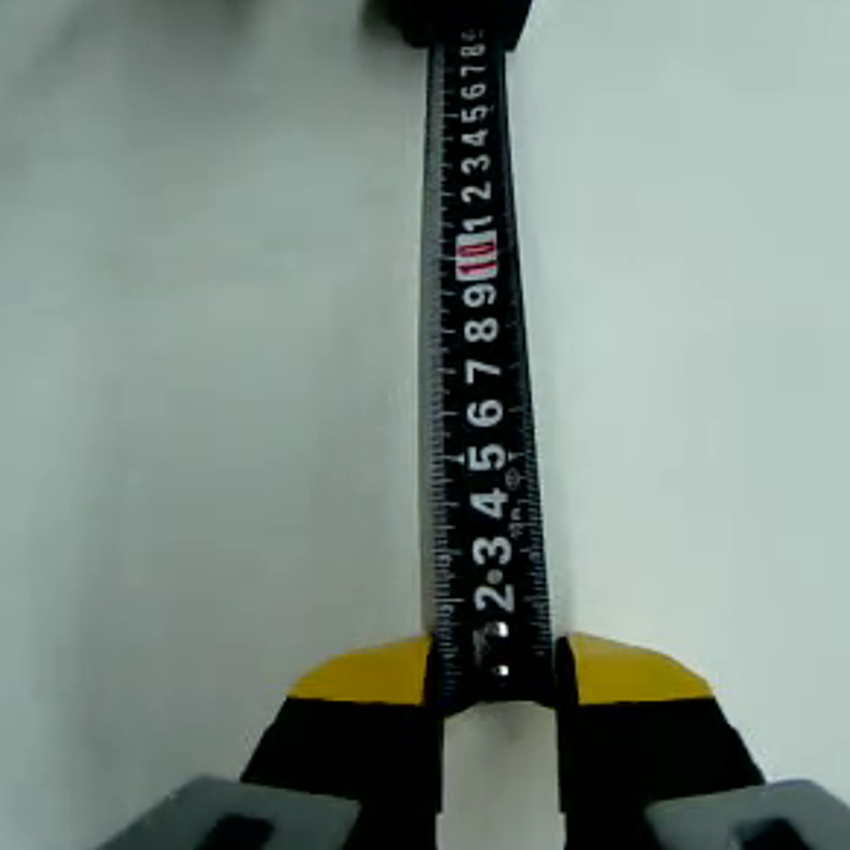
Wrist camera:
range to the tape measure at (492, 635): 11 cm
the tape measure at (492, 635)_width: 2 cm
